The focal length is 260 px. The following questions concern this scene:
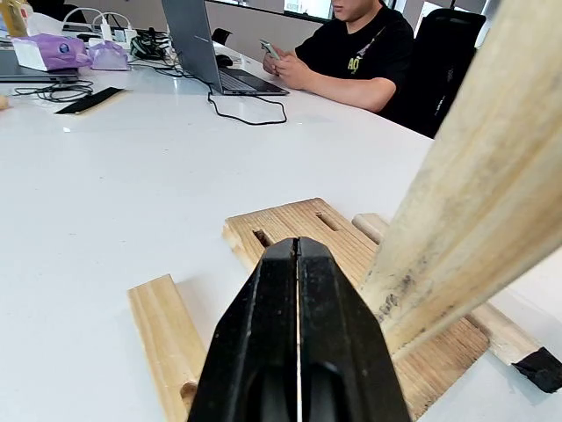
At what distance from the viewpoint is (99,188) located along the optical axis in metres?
0.33

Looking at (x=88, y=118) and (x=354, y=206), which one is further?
(x=88, y=118)

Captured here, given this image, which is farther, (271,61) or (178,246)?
(271,61)

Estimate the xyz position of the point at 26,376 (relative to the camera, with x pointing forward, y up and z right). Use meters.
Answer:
(0.167, -0.094, -0.168)

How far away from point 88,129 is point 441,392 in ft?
1.96

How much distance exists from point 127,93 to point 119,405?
2.296 ft

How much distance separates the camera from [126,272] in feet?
0.79

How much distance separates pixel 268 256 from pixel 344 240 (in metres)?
0.22

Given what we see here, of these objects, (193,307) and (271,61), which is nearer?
(193,307)

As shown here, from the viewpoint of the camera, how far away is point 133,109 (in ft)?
1.85

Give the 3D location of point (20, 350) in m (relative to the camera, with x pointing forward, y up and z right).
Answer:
(0.178, -0.082, -0.183)

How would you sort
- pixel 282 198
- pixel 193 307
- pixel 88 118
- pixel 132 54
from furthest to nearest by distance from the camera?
pixel 132 54
pixel 88 118
pixel 282 198
pixel 193 307

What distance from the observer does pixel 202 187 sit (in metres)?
0.37

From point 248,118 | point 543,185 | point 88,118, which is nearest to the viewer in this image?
point 543,185

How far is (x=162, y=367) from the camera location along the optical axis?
170 millimetres

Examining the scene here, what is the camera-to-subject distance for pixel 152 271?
24.6cm

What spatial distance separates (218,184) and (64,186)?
18.1 cm

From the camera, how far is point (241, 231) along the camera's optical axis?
271 millimetres

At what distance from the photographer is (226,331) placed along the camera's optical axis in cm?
6.1

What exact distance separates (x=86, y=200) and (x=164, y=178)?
94 mm

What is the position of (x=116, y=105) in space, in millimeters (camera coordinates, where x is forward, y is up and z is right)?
(568, 260, -370)

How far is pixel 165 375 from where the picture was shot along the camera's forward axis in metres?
0.17

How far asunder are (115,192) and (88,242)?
0.309 ft
